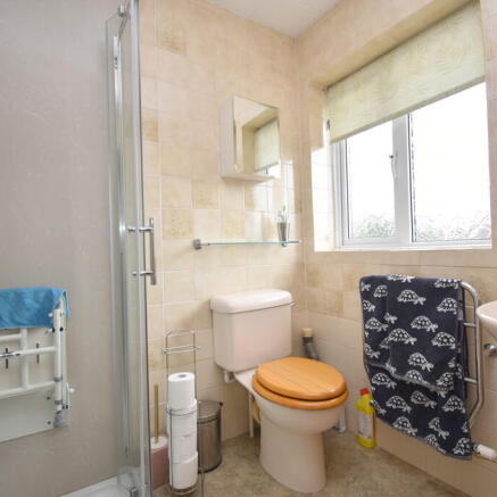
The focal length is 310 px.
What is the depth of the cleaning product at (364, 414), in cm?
152.3
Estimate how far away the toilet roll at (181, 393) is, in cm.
131.7
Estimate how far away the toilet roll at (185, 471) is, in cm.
131.3
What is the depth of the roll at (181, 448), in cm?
130.9
